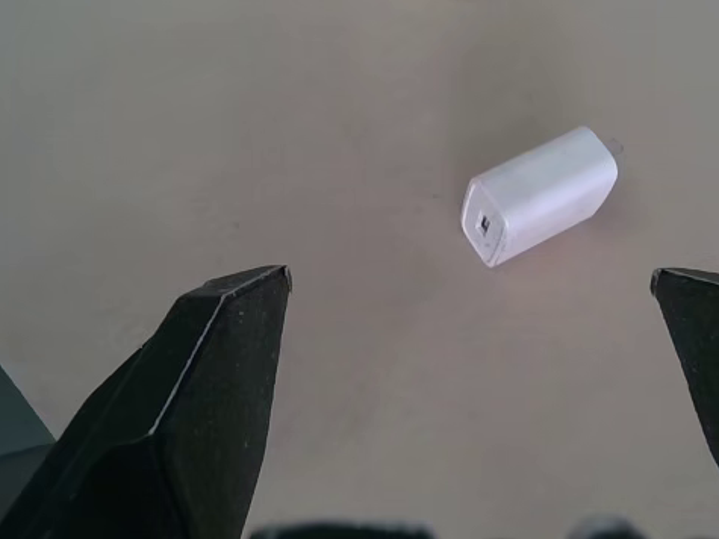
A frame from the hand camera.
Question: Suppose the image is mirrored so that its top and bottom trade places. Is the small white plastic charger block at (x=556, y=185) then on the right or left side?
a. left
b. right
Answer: b. right

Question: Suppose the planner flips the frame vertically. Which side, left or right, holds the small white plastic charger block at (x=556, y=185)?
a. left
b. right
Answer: b. right

